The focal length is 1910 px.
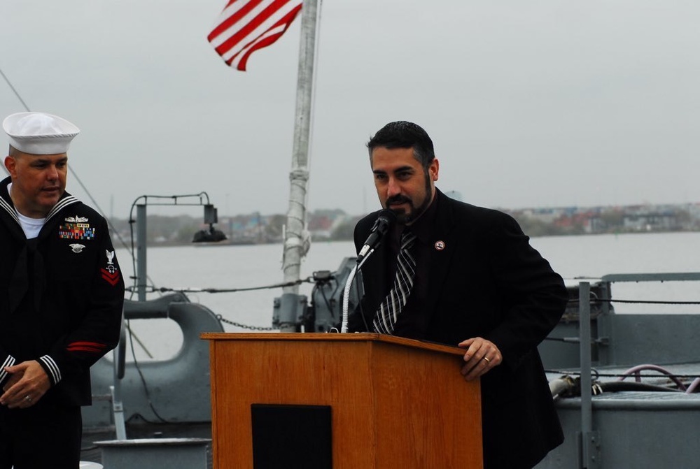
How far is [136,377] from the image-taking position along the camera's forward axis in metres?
18.4

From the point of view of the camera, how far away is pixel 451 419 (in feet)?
17.4

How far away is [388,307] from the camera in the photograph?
5724 mm

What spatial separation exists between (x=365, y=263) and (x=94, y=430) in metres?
12.0

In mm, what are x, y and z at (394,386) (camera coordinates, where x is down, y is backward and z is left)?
(392, -4918, -115)

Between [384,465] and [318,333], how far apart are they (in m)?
0.37

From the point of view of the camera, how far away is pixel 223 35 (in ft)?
62.2

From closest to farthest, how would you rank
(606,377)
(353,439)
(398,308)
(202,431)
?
1. (353,439)
2. (398,308)
3. (606,377)
4. (202,431)

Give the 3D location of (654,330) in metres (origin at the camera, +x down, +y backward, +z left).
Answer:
(0.70, -14.00, -2.23)

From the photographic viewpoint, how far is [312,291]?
19.2 m

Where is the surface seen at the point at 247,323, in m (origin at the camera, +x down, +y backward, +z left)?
(2.80, -59.58, 3.21)

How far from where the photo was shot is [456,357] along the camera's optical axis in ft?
17.5

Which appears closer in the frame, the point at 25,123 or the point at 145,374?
the point at 25,123

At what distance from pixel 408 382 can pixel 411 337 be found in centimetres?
56

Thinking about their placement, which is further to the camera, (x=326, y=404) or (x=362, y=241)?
(x=362, y=241)

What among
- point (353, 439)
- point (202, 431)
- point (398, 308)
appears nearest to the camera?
point (353, 439)

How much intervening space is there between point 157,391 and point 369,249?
43.3ft

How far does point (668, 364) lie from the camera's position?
13545 millimetres

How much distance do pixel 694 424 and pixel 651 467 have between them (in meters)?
0.31

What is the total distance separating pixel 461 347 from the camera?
535cm

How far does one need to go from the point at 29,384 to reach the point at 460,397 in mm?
1439

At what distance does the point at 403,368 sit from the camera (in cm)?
498

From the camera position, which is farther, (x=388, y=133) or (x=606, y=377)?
(x=606, y=377)
